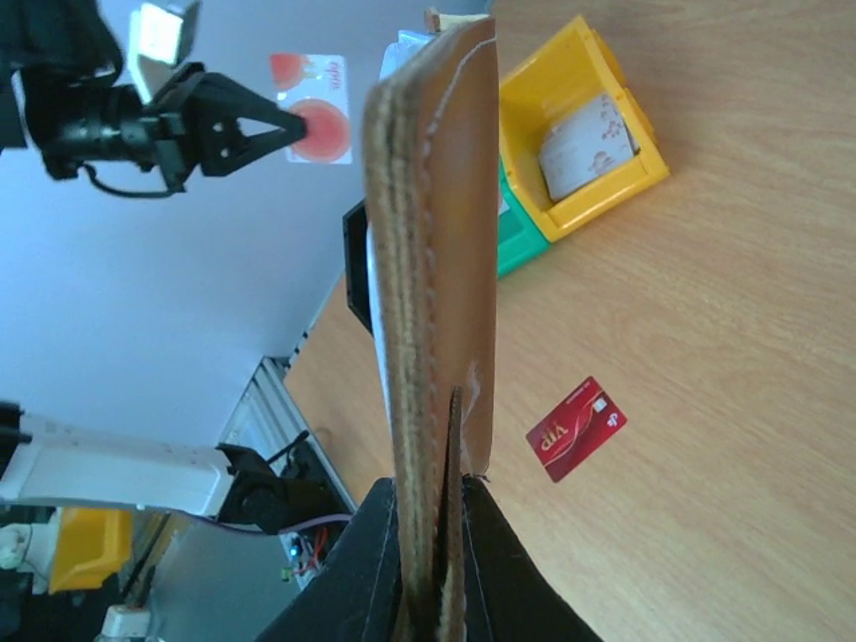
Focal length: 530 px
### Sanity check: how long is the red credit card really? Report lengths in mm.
approx. 83 millimetres

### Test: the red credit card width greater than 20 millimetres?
yes

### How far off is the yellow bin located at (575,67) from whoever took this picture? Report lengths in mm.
approx. 521 millimetres

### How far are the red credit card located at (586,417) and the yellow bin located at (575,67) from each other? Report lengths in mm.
approx. 343 millimetres

